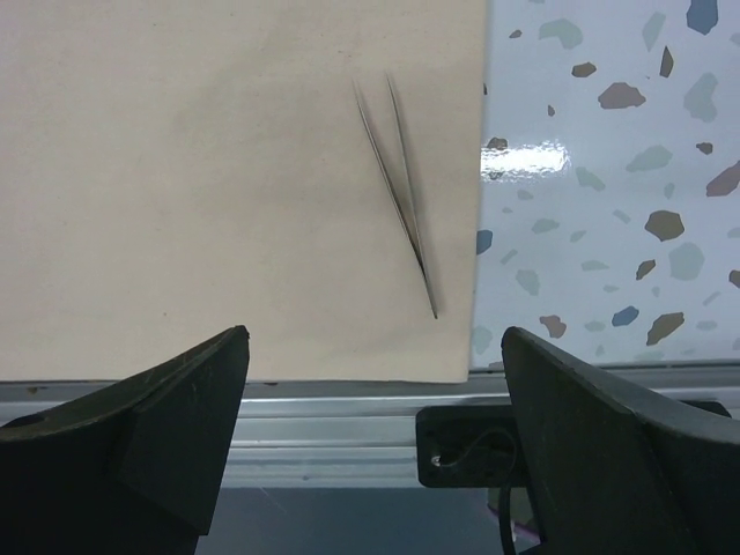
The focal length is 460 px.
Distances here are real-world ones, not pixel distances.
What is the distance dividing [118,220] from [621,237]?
0.276 metres

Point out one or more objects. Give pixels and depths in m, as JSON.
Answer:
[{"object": "tweezers", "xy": [423, 268], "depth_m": 0.252}]

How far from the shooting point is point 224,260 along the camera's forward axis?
0.259 metres

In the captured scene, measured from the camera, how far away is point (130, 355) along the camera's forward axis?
0.298m

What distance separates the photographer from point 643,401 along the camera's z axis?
84 millimetres

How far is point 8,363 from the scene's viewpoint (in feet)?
1.011

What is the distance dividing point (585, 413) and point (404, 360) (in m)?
0.198

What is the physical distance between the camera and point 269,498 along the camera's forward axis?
14.05 inches

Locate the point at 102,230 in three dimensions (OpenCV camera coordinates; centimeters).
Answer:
(-15.7, -3.1, 25.5)

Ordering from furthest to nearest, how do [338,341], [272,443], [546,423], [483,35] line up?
[272,443] > [338,341] > [483,35] > [546,423]

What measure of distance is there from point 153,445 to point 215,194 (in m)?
0.179

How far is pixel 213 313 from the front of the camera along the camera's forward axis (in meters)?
0.278

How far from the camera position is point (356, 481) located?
342 mm

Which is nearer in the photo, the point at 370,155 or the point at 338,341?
the point at 370,155

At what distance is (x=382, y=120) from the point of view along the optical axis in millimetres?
219

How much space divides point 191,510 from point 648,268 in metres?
0.250

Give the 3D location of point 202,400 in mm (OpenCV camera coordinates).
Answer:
(-43, 28, 110)

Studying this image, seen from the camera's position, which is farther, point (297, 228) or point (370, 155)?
point (297, 228)
